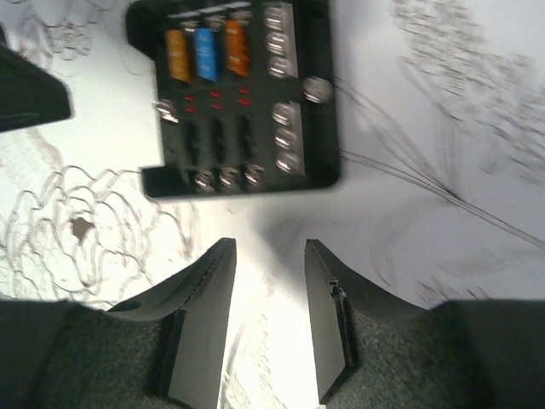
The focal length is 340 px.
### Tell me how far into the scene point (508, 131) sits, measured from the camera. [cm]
14.6 cm

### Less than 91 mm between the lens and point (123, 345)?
yes

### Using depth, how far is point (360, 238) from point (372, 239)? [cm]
0.6 cm

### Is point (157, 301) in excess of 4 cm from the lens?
yes

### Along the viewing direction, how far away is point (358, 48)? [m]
0.154 m

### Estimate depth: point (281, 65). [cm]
13.7 cm

